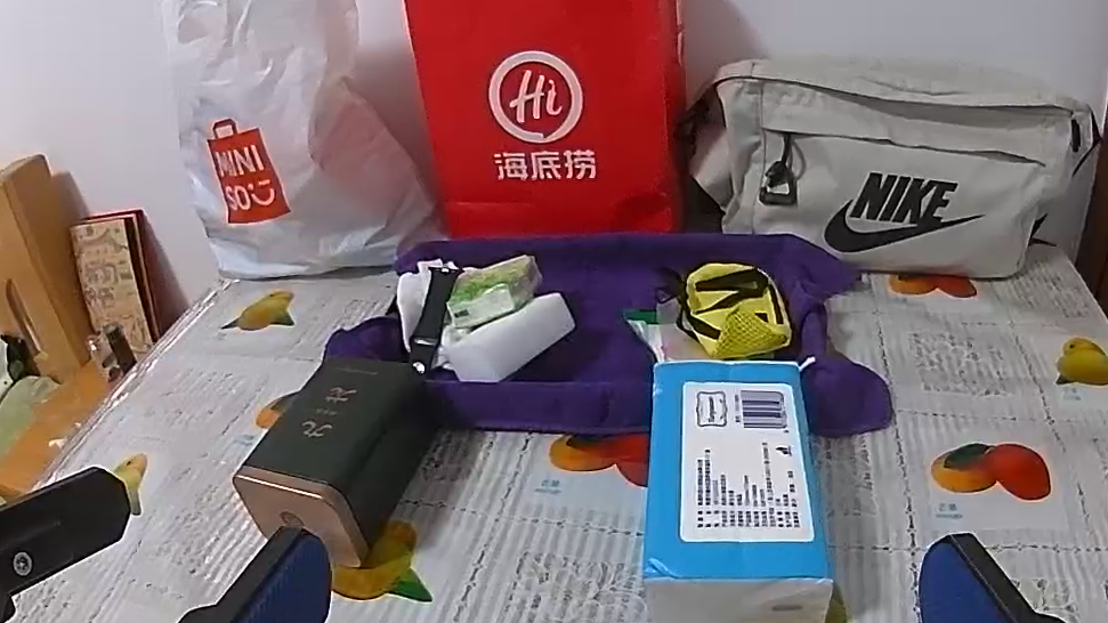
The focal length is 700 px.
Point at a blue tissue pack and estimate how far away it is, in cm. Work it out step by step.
Location: (738, 490)
Opposite edges: (645, 497), (821, 497)
Size in pixels = 821 - 645 = 176 px
Physical size ≈ 8.8 cm
Depth = focal length * physical size / size in pixels = 700 * 8.8 / 176 = 35.0 cm
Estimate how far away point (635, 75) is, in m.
0.562
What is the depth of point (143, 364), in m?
0.560
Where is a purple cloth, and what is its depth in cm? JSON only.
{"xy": [613, 387], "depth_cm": 44.4}
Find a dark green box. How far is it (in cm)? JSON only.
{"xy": [339, 455], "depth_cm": 36.9}
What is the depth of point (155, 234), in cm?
86.1
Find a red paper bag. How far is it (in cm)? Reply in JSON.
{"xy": [550, 96], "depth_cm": 58.0}
